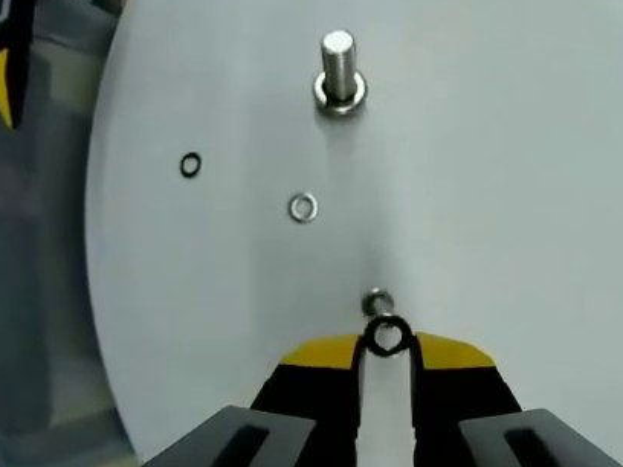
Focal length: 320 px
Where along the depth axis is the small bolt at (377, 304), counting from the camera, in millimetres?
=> 191 millimetres.
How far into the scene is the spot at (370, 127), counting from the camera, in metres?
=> 0.204 metres.
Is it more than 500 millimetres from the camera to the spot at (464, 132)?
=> No.
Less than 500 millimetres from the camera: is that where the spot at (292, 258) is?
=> Yes.
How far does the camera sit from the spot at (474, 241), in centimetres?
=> 18.9 centimetres.
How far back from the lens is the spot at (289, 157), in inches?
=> 8.3 inches.
